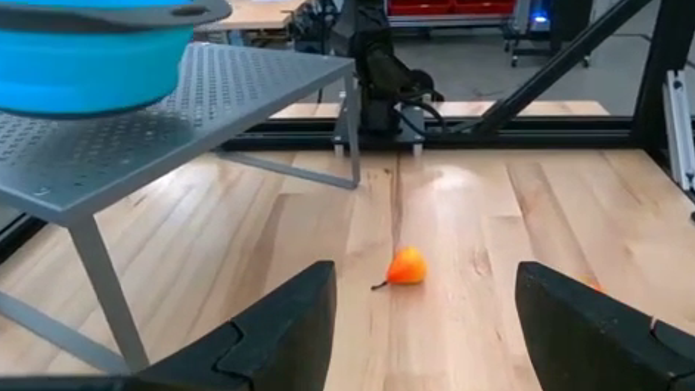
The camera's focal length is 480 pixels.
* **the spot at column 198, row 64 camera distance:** 512 millimetres
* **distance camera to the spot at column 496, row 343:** 360 millimetres
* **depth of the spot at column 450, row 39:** 4312 millimetres
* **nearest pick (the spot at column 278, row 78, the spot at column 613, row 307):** the spot at column 613, row 307
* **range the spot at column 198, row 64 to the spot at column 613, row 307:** 503 millimetres
